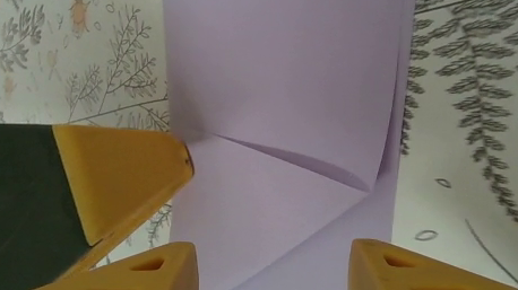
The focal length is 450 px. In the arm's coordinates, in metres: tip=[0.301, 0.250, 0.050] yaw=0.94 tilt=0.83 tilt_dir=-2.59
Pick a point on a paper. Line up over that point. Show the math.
Paper: pixel (282, 1)
Going straight down, the gripper lands at: (370, 213)
Offset right in the picture ≈ -0.031 m
Offset up in the picture ≈ 0.056 m
Picture right, in the arm's axes = (cos(yaw), sin(yaw)) = (cos(0.94), sin(0.94)) = (0.590, 0.808)
Picture up, in the arm's axes = (-sin(yaw), cos(yaw)) = (-0.808, 0.590)
Move = offset right × picture right + offset up × picture up = -0.031 × (0.590, 0.808) + 0.056 × (-0.808, 0.590) = (-0.064, 0.008) m
Goal = tip + move = (0.301, 0.250) + (-0.064, 0.008) = (0.237, 0.258) m
Distance to move = √((-0.064)² + 0.008²) = 0.064 m
Lined up already (within 0.02 m)? 0.064 ≥ 0.02, so no
